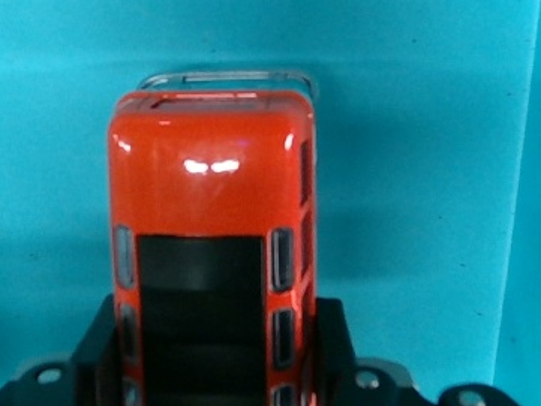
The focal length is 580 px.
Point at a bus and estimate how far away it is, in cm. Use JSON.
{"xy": [210, 147], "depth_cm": 12.0}
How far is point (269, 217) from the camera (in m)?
0.124
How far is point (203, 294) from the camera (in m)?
0.126
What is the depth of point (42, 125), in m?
0.190
